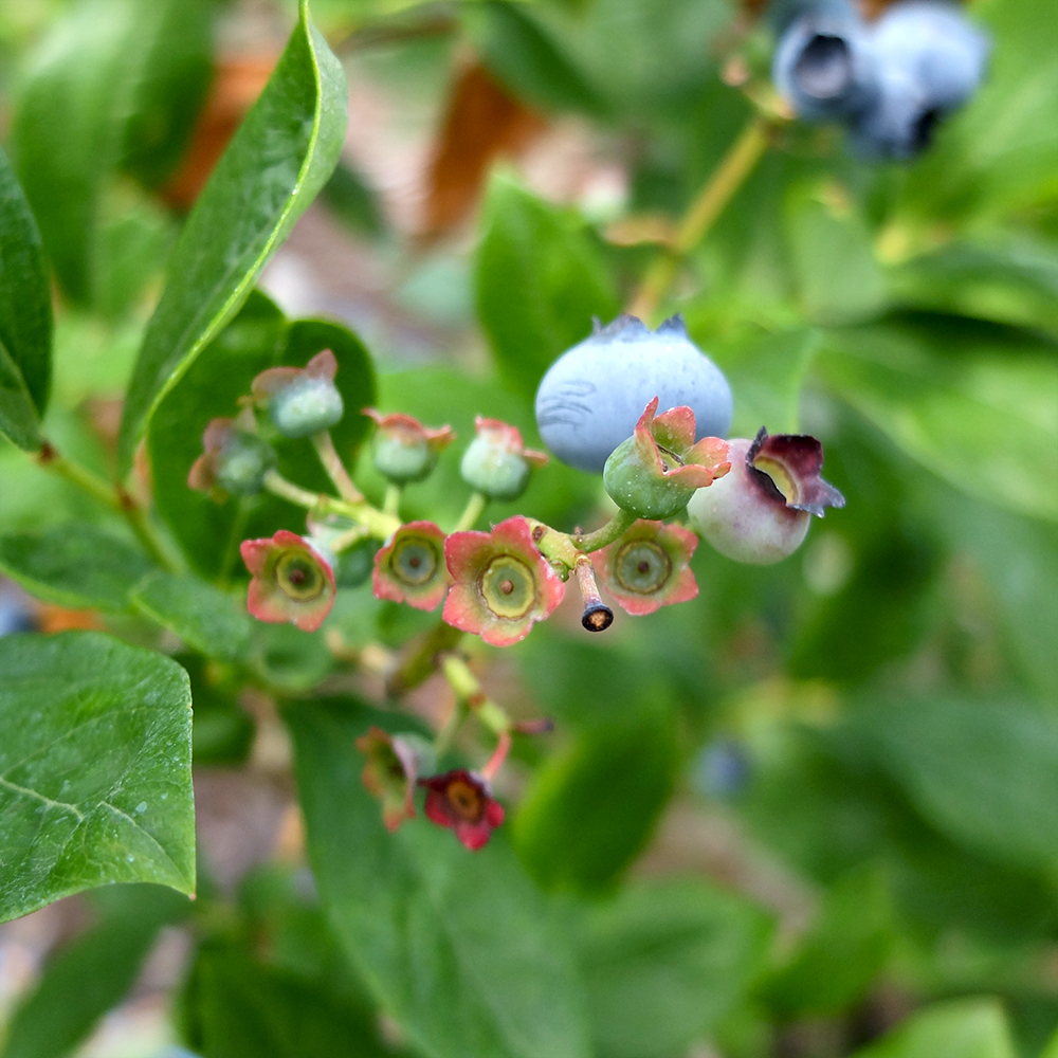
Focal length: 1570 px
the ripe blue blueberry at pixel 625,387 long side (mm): 13
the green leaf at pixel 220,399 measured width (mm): 22
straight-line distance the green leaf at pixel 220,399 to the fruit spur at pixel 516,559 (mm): 36
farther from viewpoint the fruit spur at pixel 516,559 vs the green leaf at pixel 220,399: green leaf
